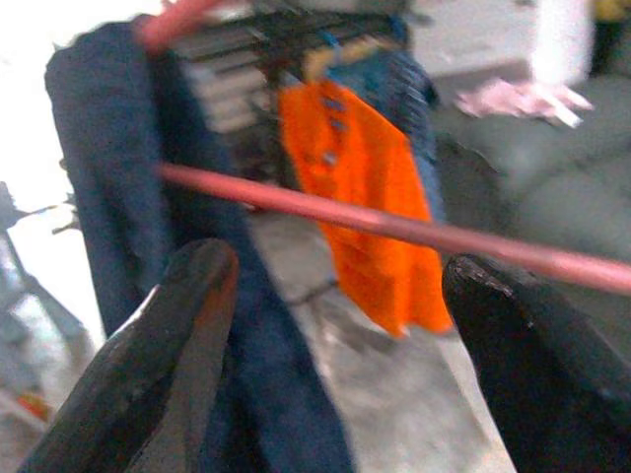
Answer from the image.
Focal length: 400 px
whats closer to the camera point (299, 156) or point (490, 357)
point (490, 357)

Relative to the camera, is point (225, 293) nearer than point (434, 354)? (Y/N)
Y.

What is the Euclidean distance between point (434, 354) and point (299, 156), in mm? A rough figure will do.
618

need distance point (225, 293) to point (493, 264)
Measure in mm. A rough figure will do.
58

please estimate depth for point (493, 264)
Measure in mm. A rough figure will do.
83

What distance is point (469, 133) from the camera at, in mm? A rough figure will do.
941

